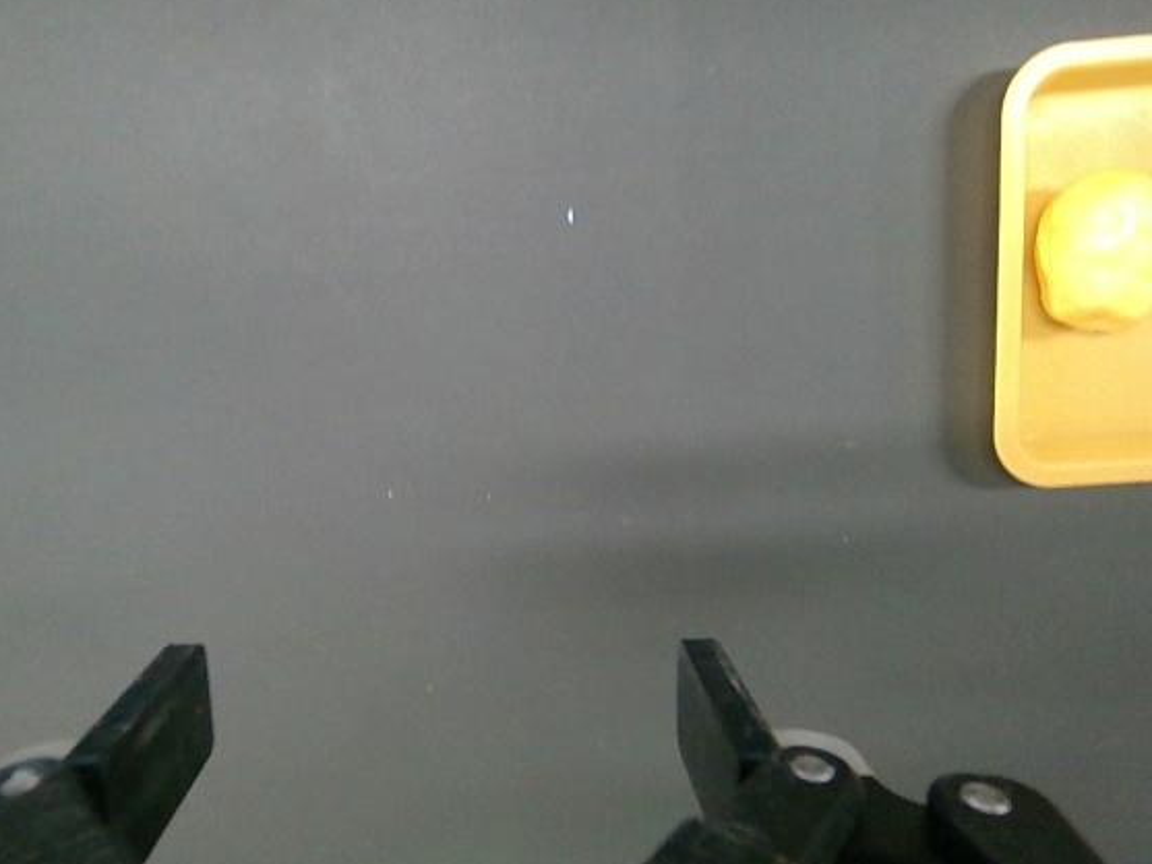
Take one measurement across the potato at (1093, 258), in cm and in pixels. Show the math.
Actual size ~ 9.1 cm
Endpoints: (1093, 174), (1093, 331)
Apparent size = 331 - 174 = 157 px
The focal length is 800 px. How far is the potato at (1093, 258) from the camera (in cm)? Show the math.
Distance from the camera = focal length * actual size / apparent size = 800 * 9.1 / 157 = 46.4 cm
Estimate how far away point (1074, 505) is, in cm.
52.3
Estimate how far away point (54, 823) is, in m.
0.094
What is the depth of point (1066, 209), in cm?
46.3
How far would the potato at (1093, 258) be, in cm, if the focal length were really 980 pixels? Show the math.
Distance from the camera = focal length * actual size / apparent size = 980 * 9.1 / 157 = 56.8 cm
